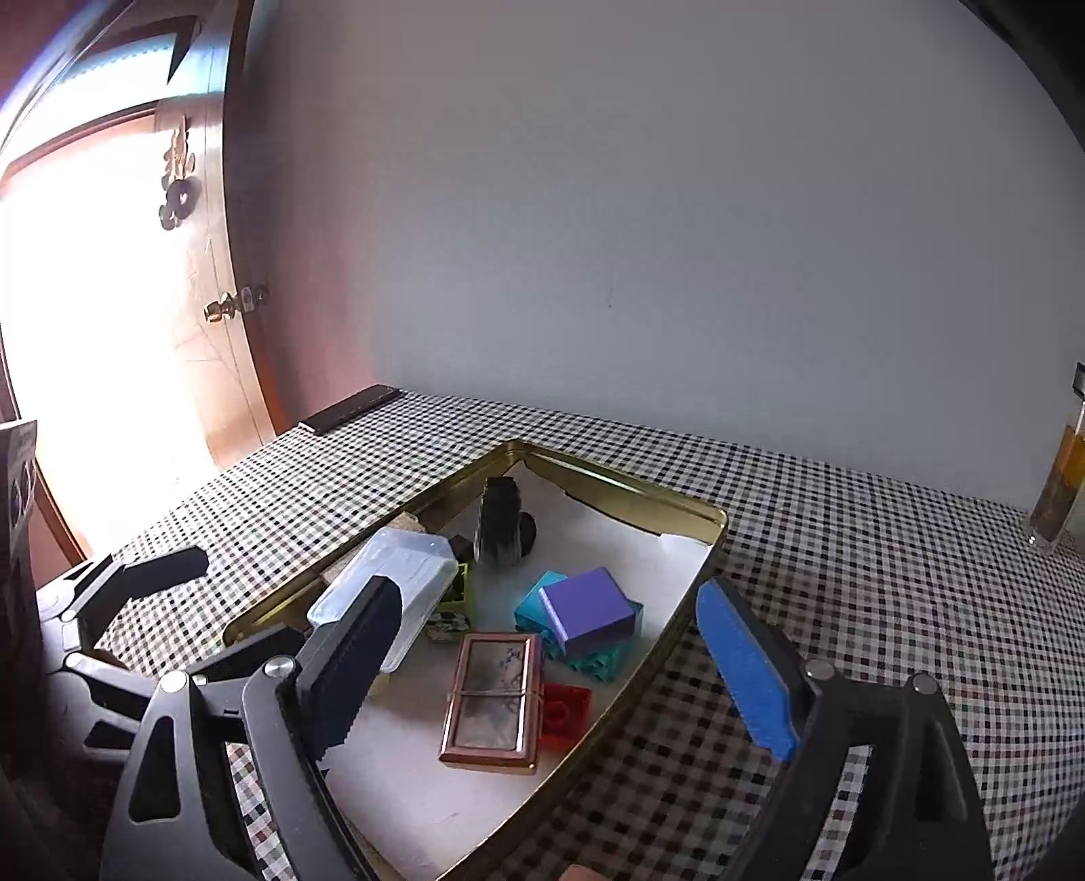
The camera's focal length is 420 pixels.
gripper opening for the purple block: 3.8 cm
